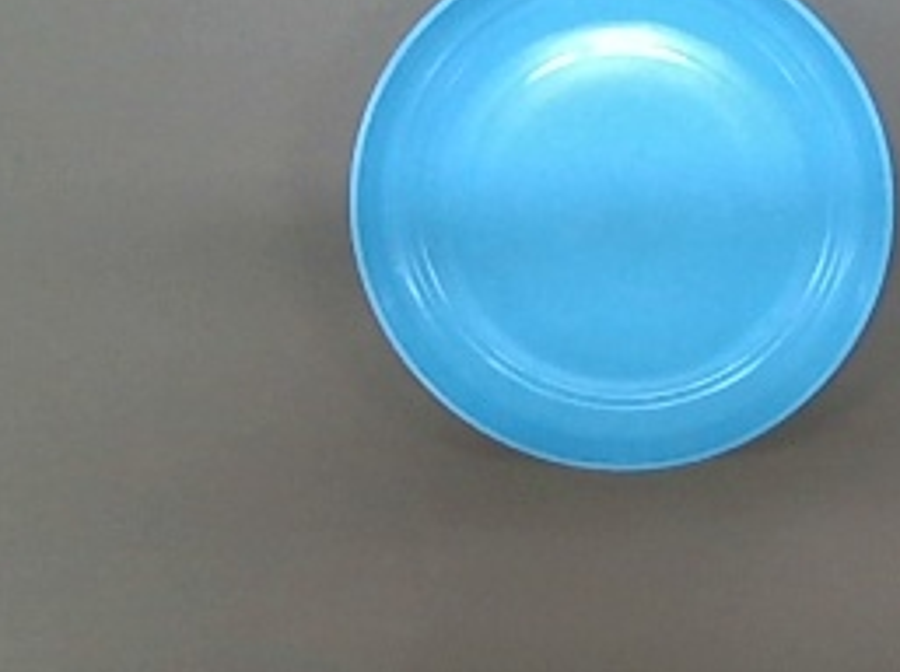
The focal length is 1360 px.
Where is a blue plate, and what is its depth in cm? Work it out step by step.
Location: (625, 190)
Opposite edges: (351, 203), (891, 203)
Span in pixels = 891 − 351 = 540 px
Real span ≈ 19.7 cm
Depth = focal length × real span / span in pixels = 1360 × 19.7 / 540 = 49.6 cm
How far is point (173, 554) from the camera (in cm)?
55.4
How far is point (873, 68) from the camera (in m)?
0.509
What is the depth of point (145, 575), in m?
0.557
